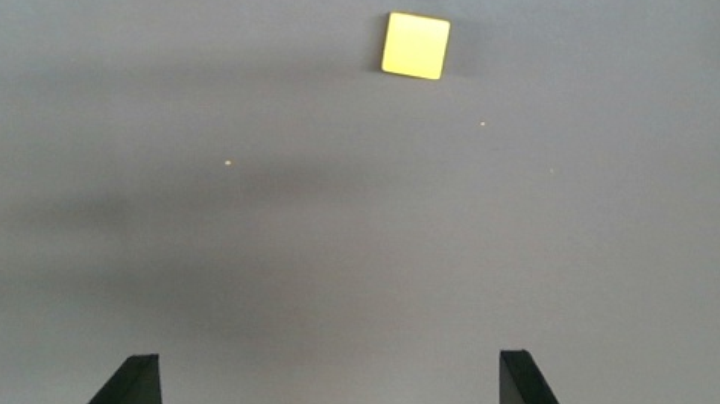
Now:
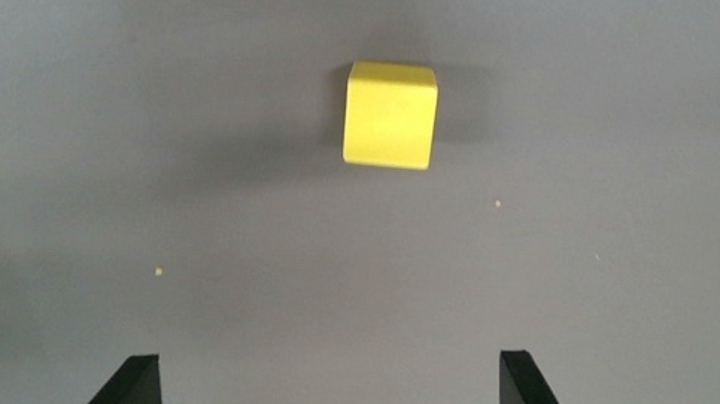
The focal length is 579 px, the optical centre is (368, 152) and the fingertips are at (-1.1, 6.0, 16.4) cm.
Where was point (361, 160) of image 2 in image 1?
[391, 70]
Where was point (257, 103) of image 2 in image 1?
[317, 35]
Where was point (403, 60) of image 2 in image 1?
[426, 14]
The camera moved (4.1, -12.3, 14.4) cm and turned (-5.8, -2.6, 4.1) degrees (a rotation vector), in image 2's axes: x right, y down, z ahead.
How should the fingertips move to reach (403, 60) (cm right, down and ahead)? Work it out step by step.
In image 1: (426, 14)
Lens distortion: small
Corrected for the turn = (426, 14) rotated by (5.8, 2.6, -4.1) degrees = (442, -56)
Shift in y = -56 - 60 = -116 px
Pixels from centre = -56 - 152 = -208 px
Depth = (focal length * move down - pixels from centre * move ahead) / shift = (579 * (-12.3) - (-208) * 14.4) / (-116) = (-7121.7 - (-2995.2)) / (-116) = -4126.5 / (-116) = 35.6 cm
Right of the camera = (x - centre x) * depth / focal length = (403 - 368) * 35.6 / 579 = 2.2 cm
Down from the camera = (y - centre y) * depth / focal length = (60 - 152) * 35.6 / 579 = -5.7 cm
From the fingertips = (right, down, depth) - fingertips = (2.2, -5.7, 35.6) - (-1.1, 6.0, 16.4) = (3.3, -11.7, 19.2) cm
Is that point where the fingertips would close? no
